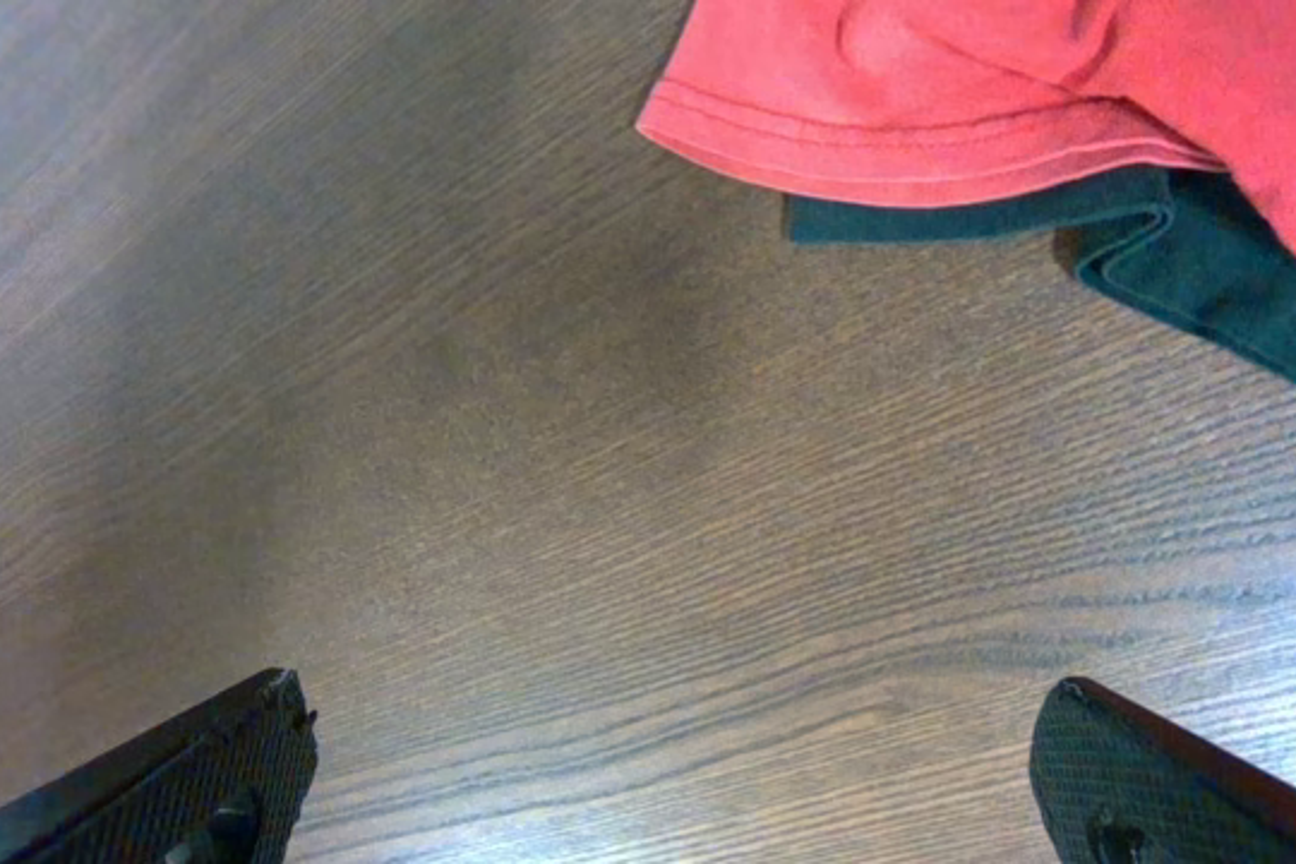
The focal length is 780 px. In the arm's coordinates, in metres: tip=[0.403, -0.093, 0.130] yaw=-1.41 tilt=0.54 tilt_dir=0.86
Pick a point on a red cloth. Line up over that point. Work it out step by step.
Red cloth: pixel (1064, 87)
Going straight down, the gripper lands at: (847, 542)
Gap right in the picture ≈ 0.054 m
Gap up in the picture ≈ 0.118 m
Picture right, in the arm's axes = (cos(yaw), sin(yaw)) = (cos(-1.41), sin(-1.41)) = (0.160, -0.987)
Picture up, in the arm's axes = (-sin(yaw), cos(yaw)) = (0.987, 0.160)
Move = gap right × picture right + gap up × picture up = 0.054 × (0.160, -0.987) + 0.118 × (0.987, 0.160) = (0.125, -0.034) m
Goal = tip + move = (0.403, -0.093) + (0.125, -0.034) = (0.528, -0.127) m
Length of the move = √(0.125² + (-0.034)²) = 0.130 m
Lined up before the move (within 0.02 m)? 0.130 ≥ 0.02, so no
